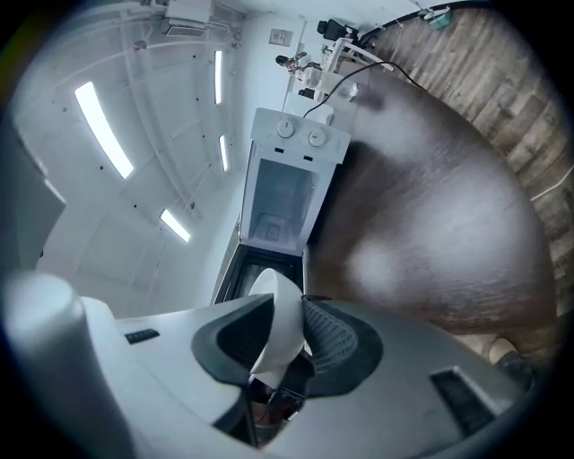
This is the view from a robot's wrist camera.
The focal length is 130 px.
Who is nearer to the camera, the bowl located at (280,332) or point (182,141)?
the bowl located at (280,332)
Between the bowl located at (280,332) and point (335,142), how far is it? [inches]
14.5 inches
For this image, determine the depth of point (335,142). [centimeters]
28.5 centimeters
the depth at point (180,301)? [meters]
2.763 meters
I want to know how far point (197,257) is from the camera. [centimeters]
336.5 centimeters
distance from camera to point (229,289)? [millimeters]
329 millimeters
